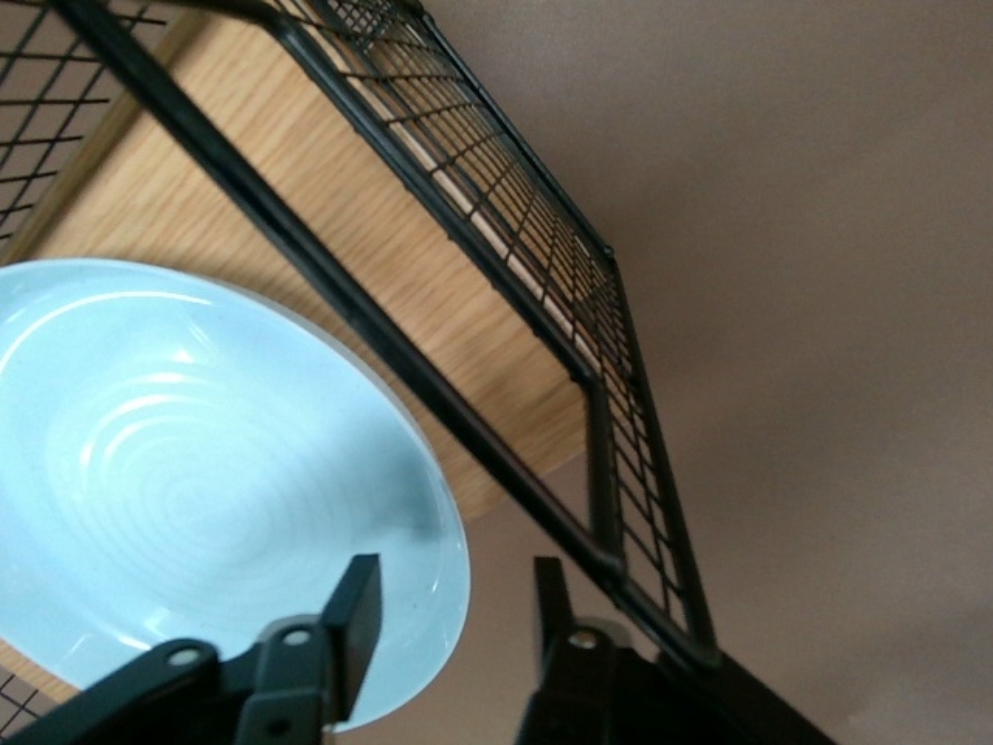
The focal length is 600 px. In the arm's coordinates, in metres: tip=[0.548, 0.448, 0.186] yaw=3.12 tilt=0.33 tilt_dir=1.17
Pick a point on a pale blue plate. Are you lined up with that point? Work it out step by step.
Pale blue plate: at (186, 483)
Where the gripper would land: (471, 548)
Gap right in the image ≈ -0.093 m
Gap up in the image ≈ 0.012 m
Image right, in the arm's axes = (cos(yaw), sin(yaw)) = (cos(3.12), sin(3.12)) = (-1.000, 0.022)
Image up, in the arm's axes = (-sin(yaw), cos(yaw)) = (-0.022, -1.000)
Move = gap right * image right + gap up * image up = -0.093 * (-1.000, 0.022) + 0.012 * (-0.022, -1.000) = (0.093, -0.014) m
Goal = tip + move = (0.548, 0.448) + (0.093, -0.014) = (0.641, 0.434) m
Length of the move = sqrt(0.093^2 + (-0.014)^2) = 0.094 m
Lined up (within 0.02 m)? 0.094 >= 0.02, so no
